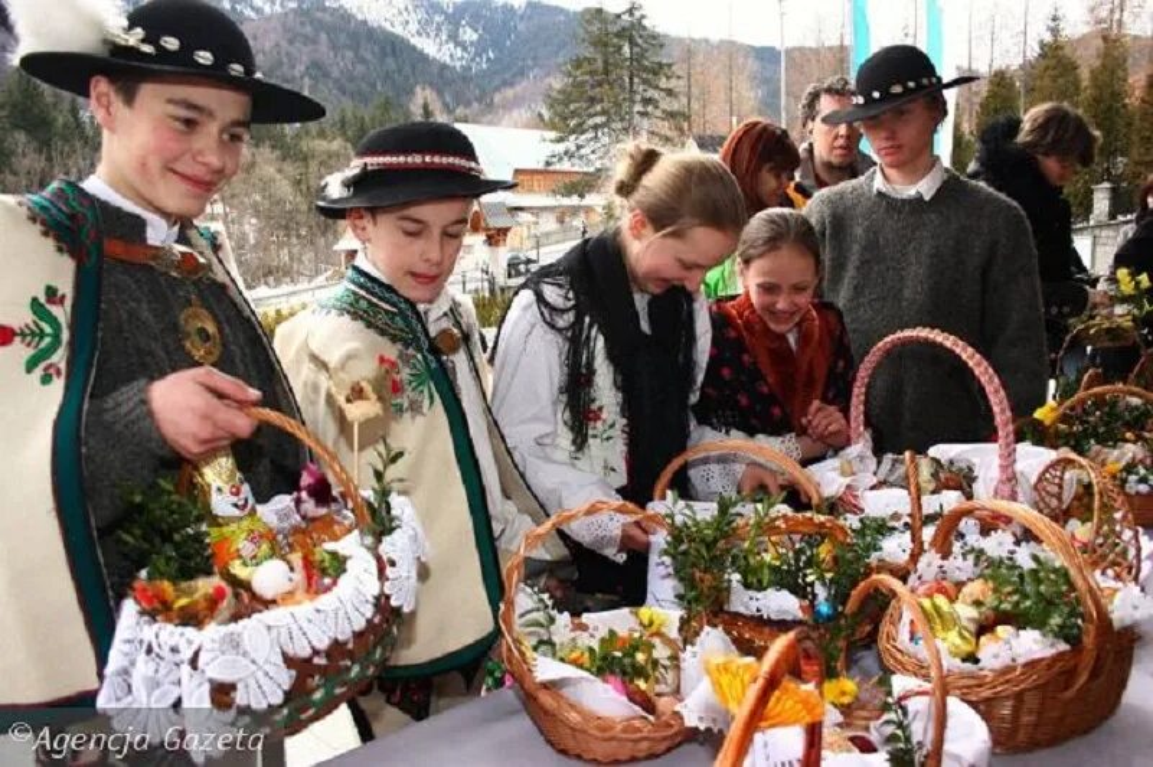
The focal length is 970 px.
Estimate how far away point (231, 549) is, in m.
0.97
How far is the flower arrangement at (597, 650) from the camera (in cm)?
122.1
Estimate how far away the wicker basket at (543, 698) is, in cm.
110.9
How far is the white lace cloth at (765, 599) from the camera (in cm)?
128.0
